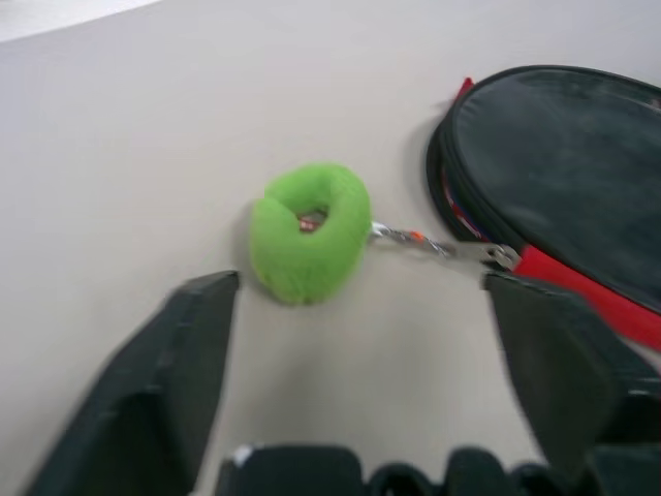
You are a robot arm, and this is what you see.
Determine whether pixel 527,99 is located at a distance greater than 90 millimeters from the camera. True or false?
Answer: true
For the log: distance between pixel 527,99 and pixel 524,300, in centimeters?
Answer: 18.4 centimeters
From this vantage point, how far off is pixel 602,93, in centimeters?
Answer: 23.5 centimeters
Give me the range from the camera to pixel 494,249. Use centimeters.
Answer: 17.0 centimeters
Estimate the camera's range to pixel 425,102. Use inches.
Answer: 9.8 inches
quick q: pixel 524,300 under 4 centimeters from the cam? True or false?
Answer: false
